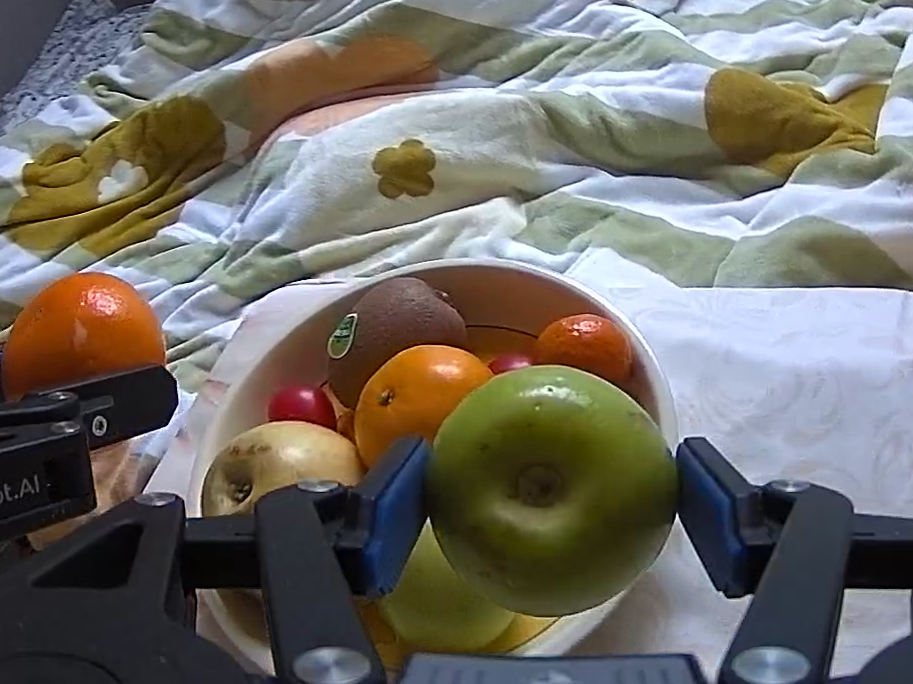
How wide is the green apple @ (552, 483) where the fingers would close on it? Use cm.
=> Probably around 4.3 centimeters.
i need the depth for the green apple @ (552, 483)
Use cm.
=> The green apple @ (552, 483) sits about 12.1 centimeters away.
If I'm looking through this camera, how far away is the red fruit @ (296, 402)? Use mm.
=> About 295 millimeters from the camera.
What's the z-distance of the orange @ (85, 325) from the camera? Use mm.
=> It's about 180 millimeters away.
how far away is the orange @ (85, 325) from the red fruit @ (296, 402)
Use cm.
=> It comes to 12.4 centimeters.
